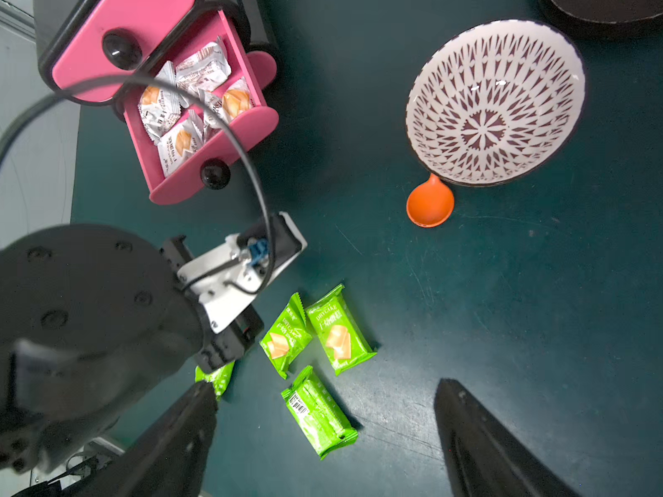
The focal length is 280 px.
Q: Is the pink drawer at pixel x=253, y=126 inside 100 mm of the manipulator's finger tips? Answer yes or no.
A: no
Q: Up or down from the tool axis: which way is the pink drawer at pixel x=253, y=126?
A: up
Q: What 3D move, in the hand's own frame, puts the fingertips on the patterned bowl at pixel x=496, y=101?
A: 148 mm to the right, 81 mm up, 198 mm forward
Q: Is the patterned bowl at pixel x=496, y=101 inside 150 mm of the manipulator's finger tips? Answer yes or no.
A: no
